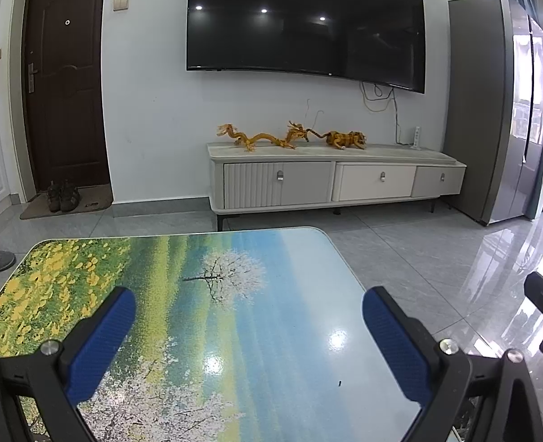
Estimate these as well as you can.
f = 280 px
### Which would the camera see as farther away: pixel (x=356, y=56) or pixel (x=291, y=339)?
pixel (x=356, y=56)

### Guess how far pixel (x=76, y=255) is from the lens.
approx. 401 mm

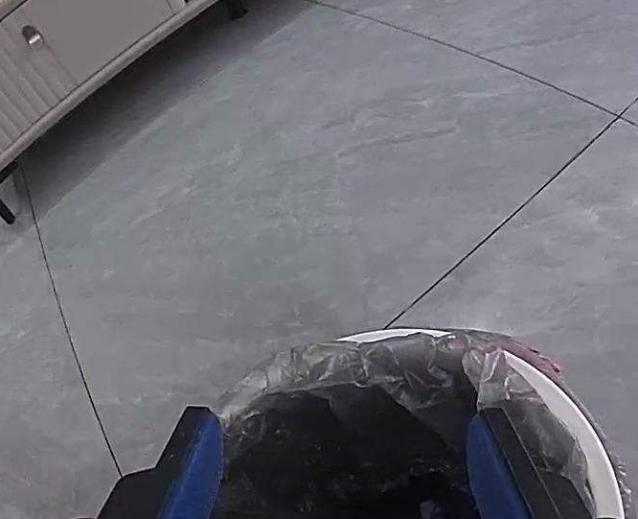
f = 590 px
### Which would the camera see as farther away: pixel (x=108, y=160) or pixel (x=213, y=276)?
pixel (x=108, y=160)

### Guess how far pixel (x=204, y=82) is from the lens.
approx. 1236 mm

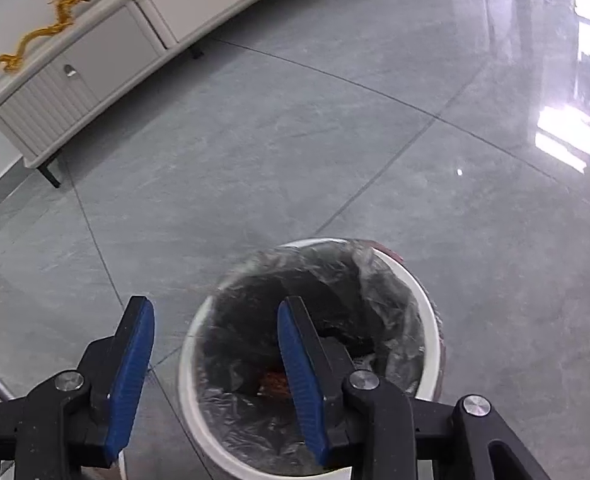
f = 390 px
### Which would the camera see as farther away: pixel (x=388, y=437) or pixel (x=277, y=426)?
pixel (x=277, y=426)

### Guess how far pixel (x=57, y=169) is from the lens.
approx. 1261 mm

